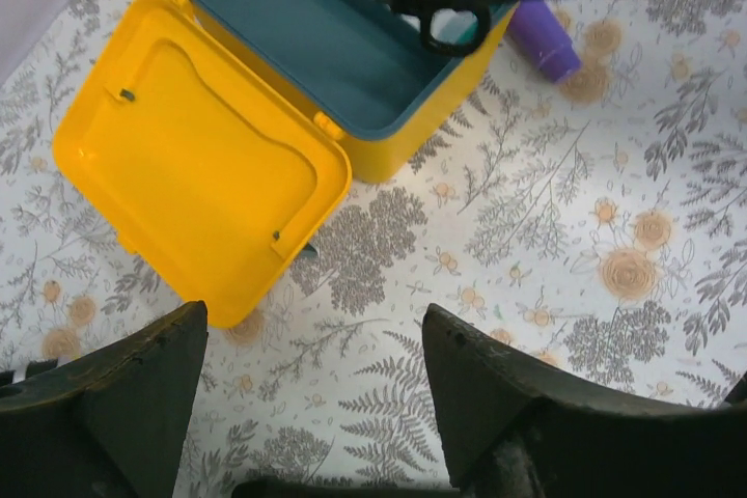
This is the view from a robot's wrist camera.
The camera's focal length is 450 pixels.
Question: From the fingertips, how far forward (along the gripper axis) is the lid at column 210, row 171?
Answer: about 18.6cm

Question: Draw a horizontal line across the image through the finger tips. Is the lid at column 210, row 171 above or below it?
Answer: above

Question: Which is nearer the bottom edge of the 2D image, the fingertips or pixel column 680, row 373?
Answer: pixel column 680, row 373

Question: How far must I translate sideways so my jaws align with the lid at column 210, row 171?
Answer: left: 8.0cm

